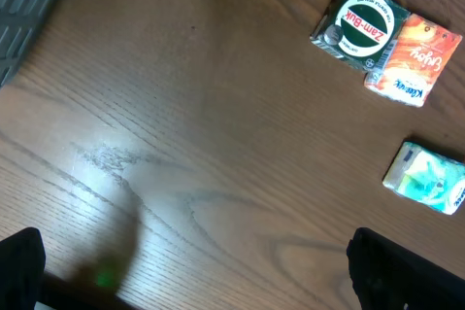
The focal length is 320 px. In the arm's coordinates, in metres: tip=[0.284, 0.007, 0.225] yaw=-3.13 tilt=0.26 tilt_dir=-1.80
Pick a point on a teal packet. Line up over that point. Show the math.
Teal packet: pixel (427, 178)
Spot straight below the gripper: (178, 122)
Offset right in the image ≈ 0.251 m
Offset up in the image ≈ -0.052 m
Image right, in the arm's axes = (cos(yaw), sin(yaw)) = (cos(-3.13), sin(-3.13)) = (-1.000, -0.012)
Image up, in the arm's axes = (-sin(yaw), cos(yaw)) = (0.012, -1.000)
Move = offset right * image right + offset up * image up = 0.251 * (-1.000, -0.012) + (-0.052) * (0.012, -1.000) = (-0.252, 0.049) m
Target = tip + move = (0.284, 0.007) + (-0.252, 0.049) = (0.032, 0.056) m
Length of the move = sqrt((-0.252)^2 + 0.049^2) = 0.257 m
Already lined up (within 0.02 m)? 0.257 >= 0.02, so no
